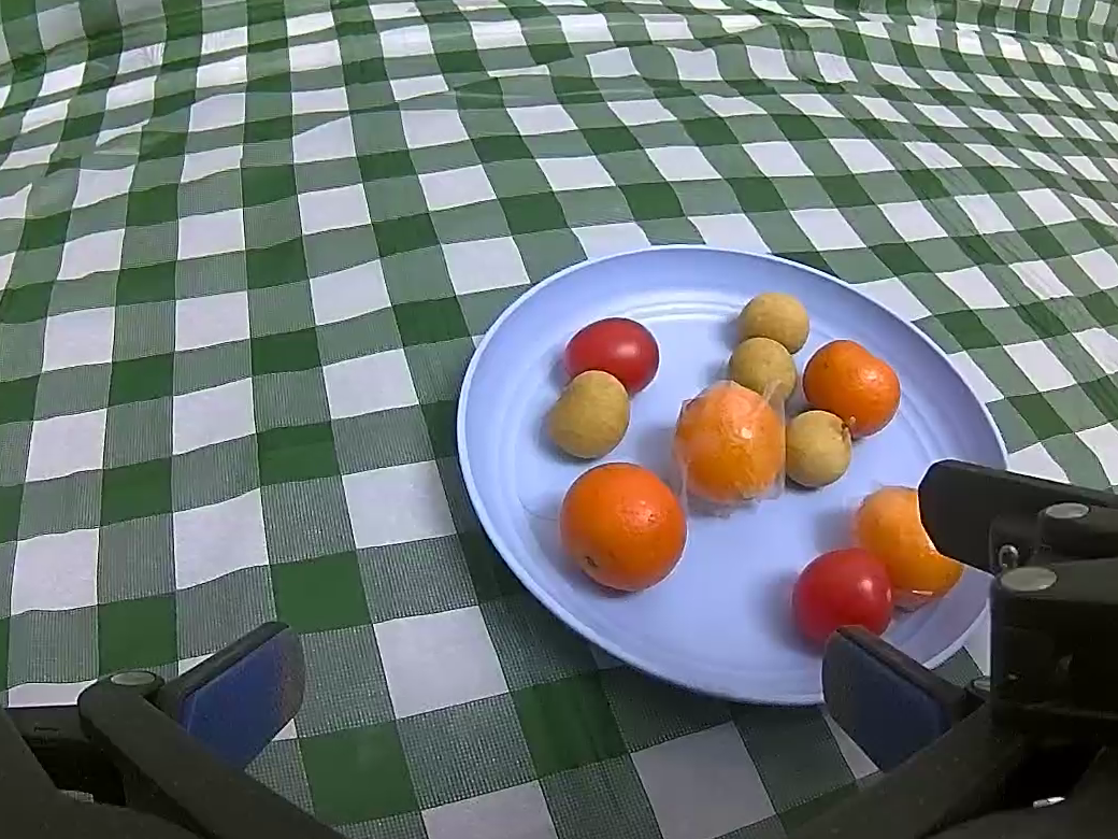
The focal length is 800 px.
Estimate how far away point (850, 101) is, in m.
0.491
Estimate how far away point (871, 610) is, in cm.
22.2
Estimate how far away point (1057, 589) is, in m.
0.077
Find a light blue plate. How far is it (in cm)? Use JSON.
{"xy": [712, 630], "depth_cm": 23.8}
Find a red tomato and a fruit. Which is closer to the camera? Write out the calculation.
Red tomato: pixel (617, 344), depth ≈ 28.5 cm
Fruit: pixel (622, 524), depth ≈ 22.7 cm
Depths: 22.7 < 28.5
Answer: fruit
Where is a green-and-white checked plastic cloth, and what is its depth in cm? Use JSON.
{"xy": [246, 53], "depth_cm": 45.8}
